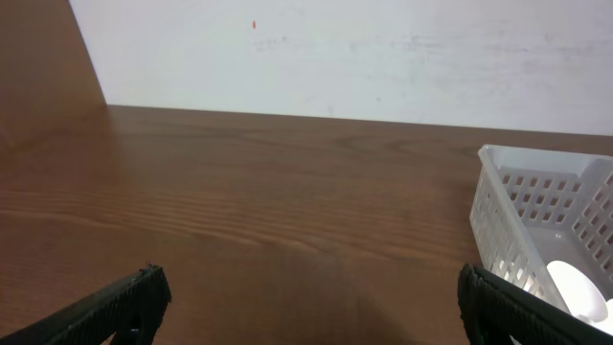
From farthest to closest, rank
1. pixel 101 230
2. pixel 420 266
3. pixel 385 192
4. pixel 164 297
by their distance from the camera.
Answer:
1. pixel 385 192
2. pixel 101 230
3. pixel 420 266
4. pixel 164 297

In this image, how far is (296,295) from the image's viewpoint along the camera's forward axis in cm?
27.8

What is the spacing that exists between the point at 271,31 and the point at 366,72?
18.2 cm

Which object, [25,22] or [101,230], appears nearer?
[101,230]

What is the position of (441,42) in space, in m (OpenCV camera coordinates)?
(0.218, -0.215, 0.509)

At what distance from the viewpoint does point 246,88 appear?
607 millimetres

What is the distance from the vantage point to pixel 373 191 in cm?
41.0

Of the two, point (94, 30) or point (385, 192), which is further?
point (94, 30)

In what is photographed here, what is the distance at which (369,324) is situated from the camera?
256mm

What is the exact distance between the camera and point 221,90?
0.618m

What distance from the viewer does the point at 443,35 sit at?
0.503m

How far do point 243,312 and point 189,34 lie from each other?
0.510 meters

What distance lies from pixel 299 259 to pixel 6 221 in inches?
13.47

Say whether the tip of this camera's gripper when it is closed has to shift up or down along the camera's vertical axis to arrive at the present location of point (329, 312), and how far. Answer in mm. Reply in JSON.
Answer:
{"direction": "down", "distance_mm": 85}

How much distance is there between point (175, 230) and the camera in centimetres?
34.6

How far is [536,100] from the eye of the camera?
533mm

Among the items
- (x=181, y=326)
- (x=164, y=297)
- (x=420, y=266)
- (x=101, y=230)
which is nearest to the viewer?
(x=164, y=297)

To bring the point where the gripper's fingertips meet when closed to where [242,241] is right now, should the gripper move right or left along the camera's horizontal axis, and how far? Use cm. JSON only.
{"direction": "left", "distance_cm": 6.9}

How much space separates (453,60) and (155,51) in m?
0.546

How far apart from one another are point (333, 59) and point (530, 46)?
1.032 feet

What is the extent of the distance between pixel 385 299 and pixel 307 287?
70mm

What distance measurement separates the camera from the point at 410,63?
53.5 centimetres

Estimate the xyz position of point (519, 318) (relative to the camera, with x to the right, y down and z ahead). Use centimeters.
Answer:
(4.7, 3.2, 6.8)

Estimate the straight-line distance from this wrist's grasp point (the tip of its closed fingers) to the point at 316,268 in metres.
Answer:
0.216

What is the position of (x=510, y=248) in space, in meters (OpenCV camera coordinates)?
(0.159, 0.059, 0.243)

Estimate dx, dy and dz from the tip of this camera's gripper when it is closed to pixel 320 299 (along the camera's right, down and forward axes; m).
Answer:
(0.011, 0.078, 0.179)

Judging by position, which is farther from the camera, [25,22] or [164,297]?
[25,22]
